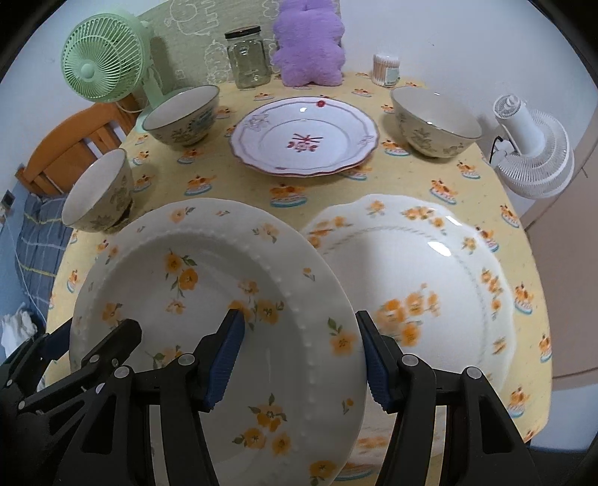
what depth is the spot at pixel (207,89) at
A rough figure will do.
0.27 m
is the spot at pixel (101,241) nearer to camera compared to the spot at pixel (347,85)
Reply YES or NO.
YES
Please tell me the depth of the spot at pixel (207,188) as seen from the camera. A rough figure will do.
0.25 m
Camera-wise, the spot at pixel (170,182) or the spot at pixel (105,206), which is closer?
the spot at pixel (105,206)
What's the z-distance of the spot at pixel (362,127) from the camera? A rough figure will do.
0.25 m
